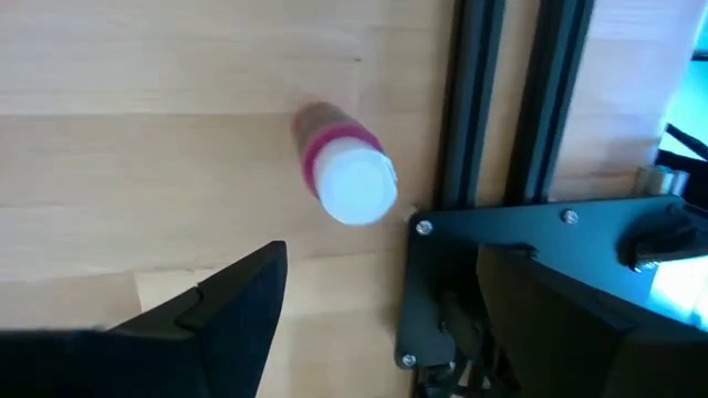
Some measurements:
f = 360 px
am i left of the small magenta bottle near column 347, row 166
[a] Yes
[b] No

[b] No

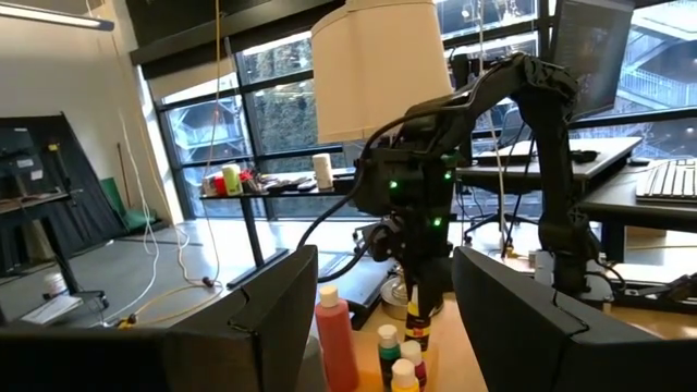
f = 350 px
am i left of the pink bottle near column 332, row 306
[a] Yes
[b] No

[b] No

